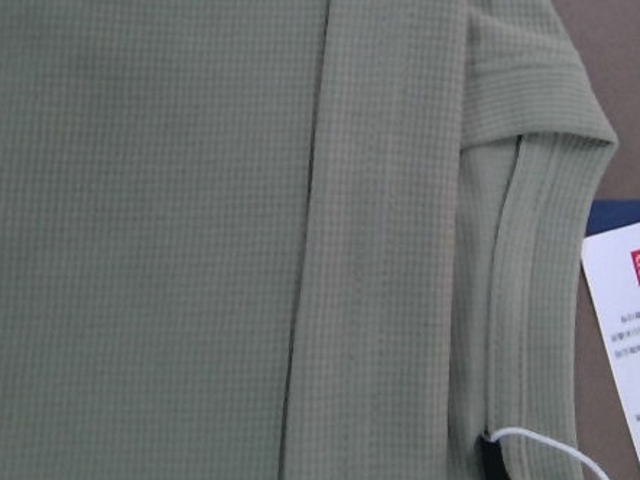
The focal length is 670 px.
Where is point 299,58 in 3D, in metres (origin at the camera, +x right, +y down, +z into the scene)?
(-0.005, -0.050, 0.183)

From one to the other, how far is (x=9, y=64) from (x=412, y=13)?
10.8cm

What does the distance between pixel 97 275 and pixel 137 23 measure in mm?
68

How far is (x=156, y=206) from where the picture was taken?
7.00 inches

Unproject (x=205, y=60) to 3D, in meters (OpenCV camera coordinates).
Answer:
(-0.031, -0.049, 0.182)

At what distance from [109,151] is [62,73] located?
0.024m

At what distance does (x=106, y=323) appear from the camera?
0.175 metres

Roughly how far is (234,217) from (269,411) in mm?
52

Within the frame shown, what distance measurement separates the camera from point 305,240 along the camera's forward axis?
0.177m

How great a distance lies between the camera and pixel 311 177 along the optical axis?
7.01 inches

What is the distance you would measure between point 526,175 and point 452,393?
0.062m

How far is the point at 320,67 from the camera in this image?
0.600ft

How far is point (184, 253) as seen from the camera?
6.96 inches

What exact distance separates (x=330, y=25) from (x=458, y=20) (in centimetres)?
3.5

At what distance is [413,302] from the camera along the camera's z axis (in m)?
0.177

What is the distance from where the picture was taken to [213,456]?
0.174 m

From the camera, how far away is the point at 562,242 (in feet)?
0.588

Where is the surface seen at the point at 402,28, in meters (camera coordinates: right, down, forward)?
(0.023, -0.058, 0.183)
